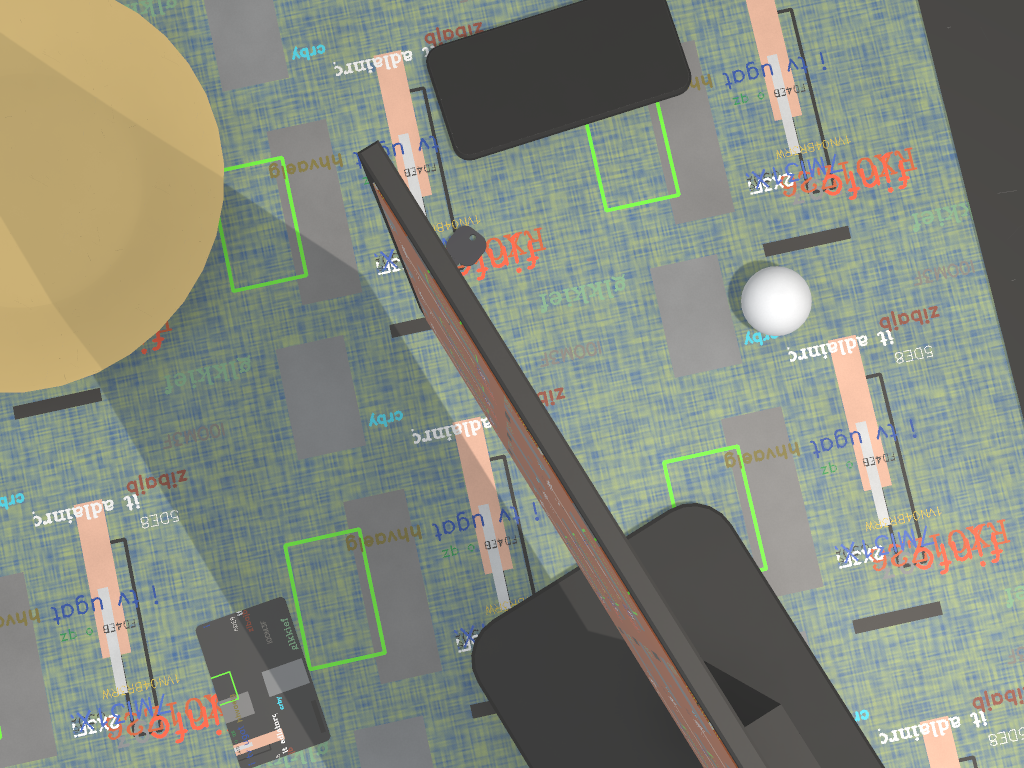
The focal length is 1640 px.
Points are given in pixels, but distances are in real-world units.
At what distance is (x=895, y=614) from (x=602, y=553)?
0.461 meters

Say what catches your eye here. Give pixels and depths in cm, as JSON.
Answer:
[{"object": "ball", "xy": [776, 301], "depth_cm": 91.5}, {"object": "key", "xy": [466, 246], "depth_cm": 95.5}]

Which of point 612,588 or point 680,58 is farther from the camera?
point 680,58

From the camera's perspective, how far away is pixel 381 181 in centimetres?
52.3

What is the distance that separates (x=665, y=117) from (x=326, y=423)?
0.269 m

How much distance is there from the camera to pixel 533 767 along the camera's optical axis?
91.7cm

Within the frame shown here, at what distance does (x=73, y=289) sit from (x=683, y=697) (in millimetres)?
519

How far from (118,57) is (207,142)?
0.077 metres

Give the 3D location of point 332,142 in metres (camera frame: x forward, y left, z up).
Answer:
(0.966, 0.106, 0.143)

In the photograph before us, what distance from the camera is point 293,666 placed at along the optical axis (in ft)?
3.061

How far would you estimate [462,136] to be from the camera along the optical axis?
0.957 metres

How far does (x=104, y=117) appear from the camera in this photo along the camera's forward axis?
0.964m

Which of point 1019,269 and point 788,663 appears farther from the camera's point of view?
point 1019,269

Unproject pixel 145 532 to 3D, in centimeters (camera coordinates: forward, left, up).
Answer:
(94.2, 21.1, -8.6)

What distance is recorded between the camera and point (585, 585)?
3.044 ft

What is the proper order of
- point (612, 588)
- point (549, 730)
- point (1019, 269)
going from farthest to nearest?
point (1019, 269) → point (549, 730) → point (612, 588)

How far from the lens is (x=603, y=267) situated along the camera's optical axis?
95.7 cm

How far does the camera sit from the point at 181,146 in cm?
95.1
